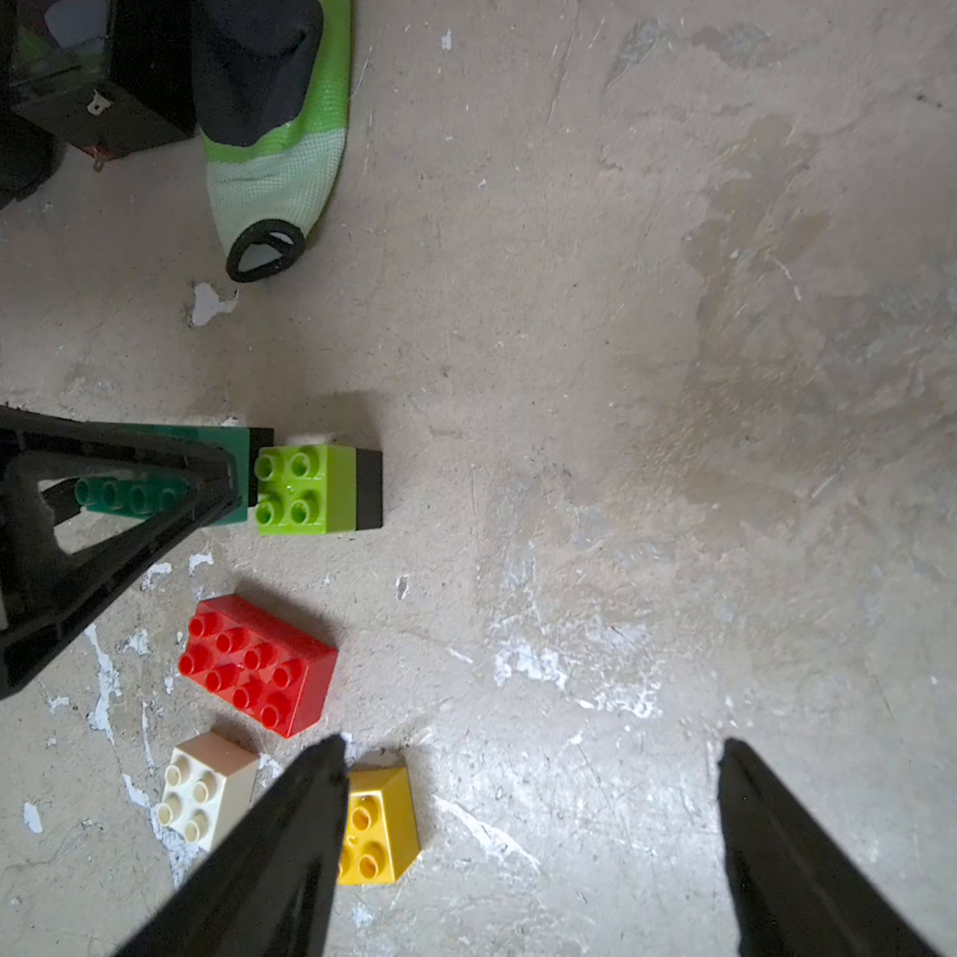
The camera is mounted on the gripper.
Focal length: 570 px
With the gripper as reference, the yellow brick sits to the left.
Depth-wise, along the approach, the yellow brick lies in front of the fingers by 6.8 centimeters.
